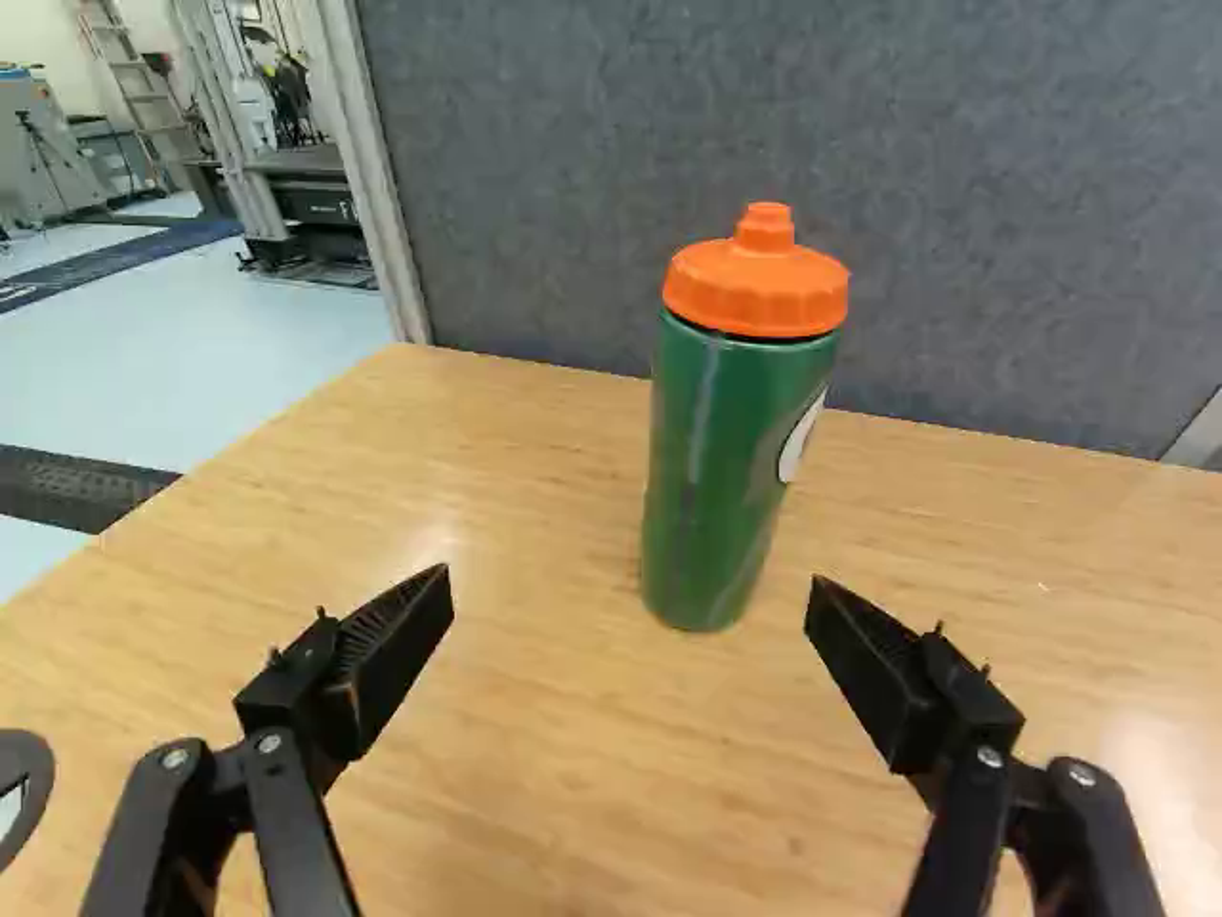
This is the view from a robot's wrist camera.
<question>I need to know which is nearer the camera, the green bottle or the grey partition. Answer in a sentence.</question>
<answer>The green bottle is nearer.</answer>
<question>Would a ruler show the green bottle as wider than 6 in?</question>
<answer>no</answer>
